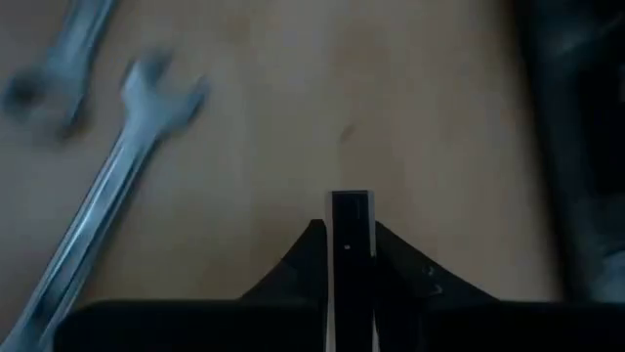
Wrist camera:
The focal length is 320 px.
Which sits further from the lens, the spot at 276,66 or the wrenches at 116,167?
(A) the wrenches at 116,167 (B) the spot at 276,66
B
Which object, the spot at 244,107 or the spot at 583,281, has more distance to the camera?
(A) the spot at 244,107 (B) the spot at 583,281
B
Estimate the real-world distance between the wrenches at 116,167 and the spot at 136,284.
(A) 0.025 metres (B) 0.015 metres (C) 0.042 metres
C
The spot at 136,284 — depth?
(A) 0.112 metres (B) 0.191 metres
A
